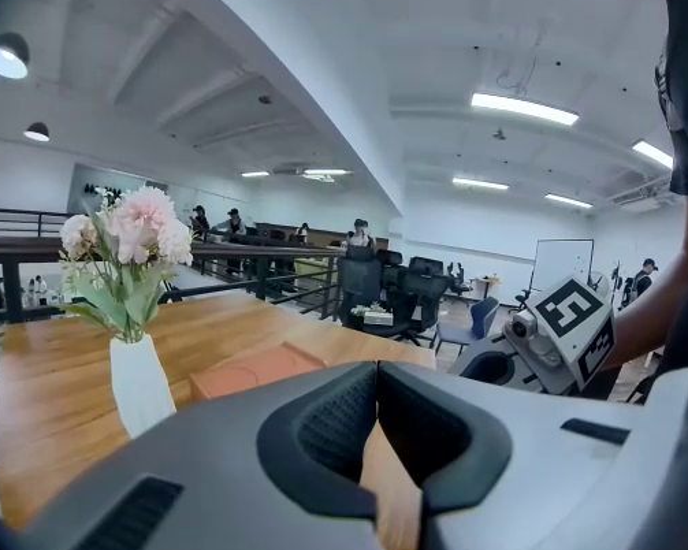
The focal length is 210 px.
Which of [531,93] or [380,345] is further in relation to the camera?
[531,93]

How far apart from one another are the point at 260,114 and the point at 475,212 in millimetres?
5983

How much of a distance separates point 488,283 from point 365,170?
15.523ft

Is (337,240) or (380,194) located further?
(337,240)

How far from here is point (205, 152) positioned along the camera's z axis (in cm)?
527.6

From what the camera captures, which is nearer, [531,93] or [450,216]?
[531,93]

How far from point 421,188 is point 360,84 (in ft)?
13.333

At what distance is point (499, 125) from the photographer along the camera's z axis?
2.379 meters

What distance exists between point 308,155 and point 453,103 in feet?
13.356

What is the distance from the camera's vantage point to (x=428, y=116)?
9.248 ft

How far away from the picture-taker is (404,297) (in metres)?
2.255

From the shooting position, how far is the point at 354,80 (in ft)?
6.149

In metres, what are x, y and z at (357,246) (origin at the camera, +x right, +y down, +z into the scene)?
(0.154, -0.325, 2.371)

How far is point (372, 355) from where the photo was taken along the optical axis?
72.1cm

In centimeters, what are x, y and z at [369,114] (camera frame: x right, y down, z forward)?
(30.3, -229.7, 246.0)

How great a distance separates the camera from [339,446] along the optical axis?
3.12 inches

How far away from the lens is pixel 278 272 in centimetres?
363.0

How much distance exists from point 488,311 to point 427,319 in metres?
0.760

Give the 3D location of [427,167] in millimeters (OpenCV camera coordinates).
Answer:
(2112, -2811, 4672)

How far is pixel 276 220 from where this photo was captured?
6346mm

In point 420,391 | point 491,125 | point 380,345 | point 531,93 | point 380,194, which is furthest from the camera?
point 380,194

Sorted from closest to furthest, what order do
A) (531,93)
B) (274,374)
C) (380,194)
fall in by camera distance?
(274,374) → (531,93) → (380,194)

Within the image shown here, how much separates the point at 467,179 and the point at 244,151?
6.448 meters
